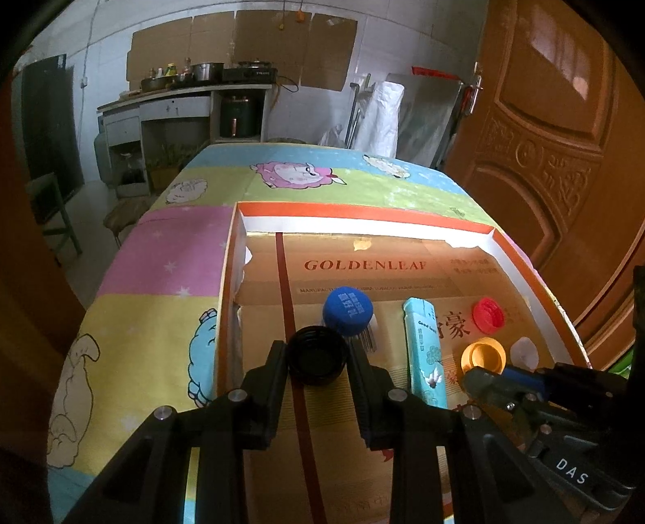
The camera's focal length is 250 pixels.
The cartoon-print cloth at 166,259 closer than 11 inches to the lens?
yes
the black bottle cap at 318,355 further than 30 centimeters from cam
no
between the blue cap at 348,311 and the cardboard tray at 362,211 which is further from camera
cardboard tray
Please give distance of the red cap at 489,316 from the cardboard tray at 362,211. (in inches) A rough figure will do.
6
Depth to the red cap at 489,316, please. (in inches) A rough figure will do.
7
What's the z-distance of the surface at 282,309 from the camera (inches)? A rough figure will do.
6
